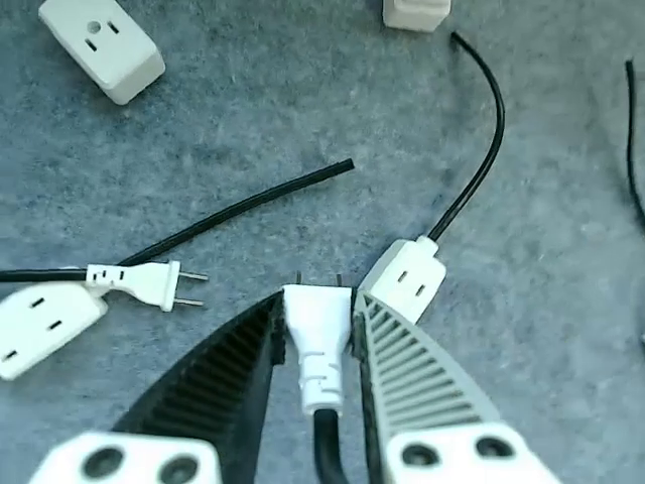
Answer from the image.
The camera's distance to the point at (422, 135) comes out to 24 cm.
Looking through the camera, the point at (128, 65) is about 20 cm away.
The range from the camera to the white outlet socket at (402, 277) is 22 cm.
The distance between the lens and the white socket block at (100, 42) is 20 cm.
The camera is separated from the point at (541, 225) by 25 cm.
The distance between the lens and the point at (381, 329) is 11 cm.
From the viewpoint of this photo, the white two-prong plug at (313, 343) is 12 cm away.
